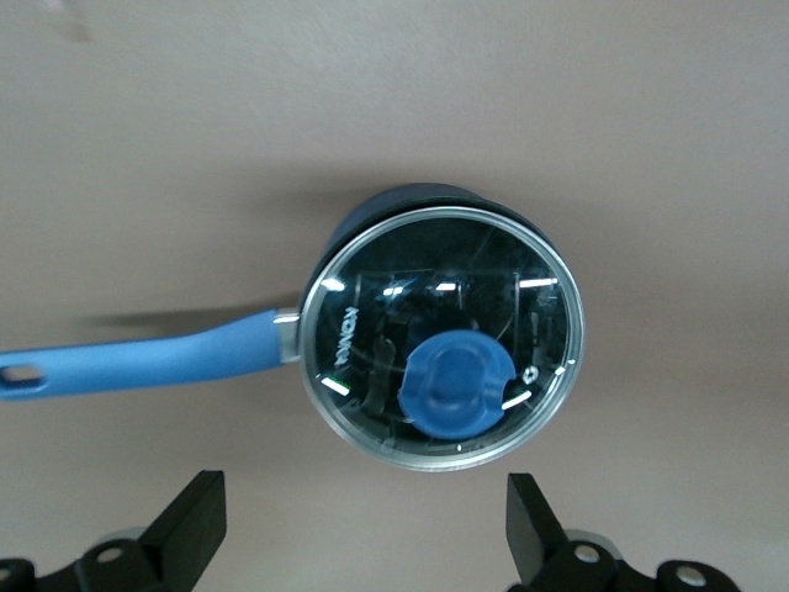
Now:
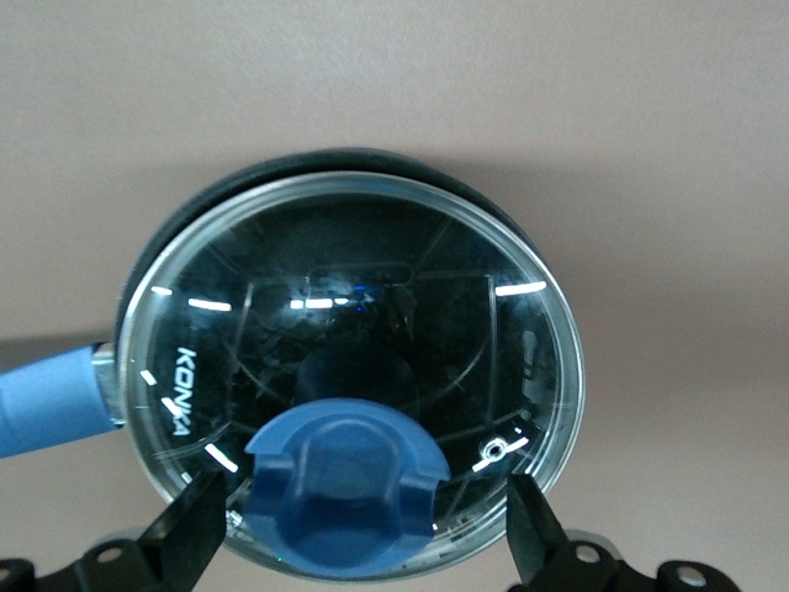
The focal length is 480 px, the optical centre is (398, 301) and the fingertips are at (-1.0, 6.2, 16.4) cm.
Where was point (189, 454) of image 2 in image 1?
[342, 376]
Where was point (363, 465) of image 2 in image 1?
[463, 373]
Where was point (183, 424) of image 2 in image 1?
[342, 357]
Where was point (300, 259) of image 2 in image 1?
[404, 259]
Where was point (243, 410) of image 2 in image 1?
[380, 348]
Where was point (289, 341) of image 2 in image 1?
[400, 310]
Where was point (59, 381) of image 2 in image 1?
[256, 331]
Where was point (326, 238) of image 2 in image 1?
[422, 245]
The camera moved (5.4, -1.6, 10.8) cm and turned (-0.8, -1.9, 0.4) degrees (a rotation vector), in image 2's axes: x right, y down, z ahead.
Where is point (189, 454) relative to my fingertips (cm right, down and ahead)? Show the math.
In image 1: (342, 376)
Lens distortion: small
Without the rotation = (342, 376) rotated by (0.8, 1.9, -0.4) degrees = (359, 369)
Parallax in x = 359 - 189 = 170 px
Pixels from centre = 359 - 398 = -39 px
Depth = (focal length · move right - pixels from centre · move ahead) / parallax = (480 · 5.4 - (-39) · 10.8) / 170 = (2592 - (-421.2)) / 170 = 3013.2 / 170 = 17.7 cm
Right of the camera = (x - centre x) · depth / focal length = (189 - 398) · 17.7 / 480 = -7.7 cm
Down from the camera = (y - centre y) · depth / focal length = (454 - 301) · 17.7 / 480 = 5.6 cm
From the fingertips = (right, down, depth) - fingertips = (-7.7, 5.6, 17.7) - (-1.0, 6.2, 16.4) = (-6.7, -0.6, 1.3) cm
Is that point where the fingertips would close? no
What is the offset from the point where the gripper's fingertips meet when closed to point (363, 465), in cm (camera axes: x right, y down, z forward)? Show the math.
In image 1: (463, 373)
Lens distortion: small
Without the rotation = (463, 373) rotated by (0.8, 1.9, -0.4) degrees = (480, 366)
Parallax in x = 480 - 363 = 117 px
Pixels from centre = 480 - 398 = 82 px
Depth = (focal length · move right - pixels from centre · move ahead) / parallax = (480 · 5.4 - 82 · 10.8) / 117 = (2592 - 885.6) / 117 = 1706.4 / 117 = 14.6 cm
Right of the camera = (x - centre x) · depth / focal length = (363 - 398) · 14.6 / 480 = -1.1 cm
Down from the camera = (y - centre y) · depth / focal length = (465 - 301) · 14.6 / 480 = 5.0 cm
From the fingertips = (right, down, depth) - fingertips = (-1.1, 5.0, 14.6) - (-1.0, 6.2, 16.4) = (-0.1, -1.2, -1.8) cm
Is that point where the fingertips would close? maybe
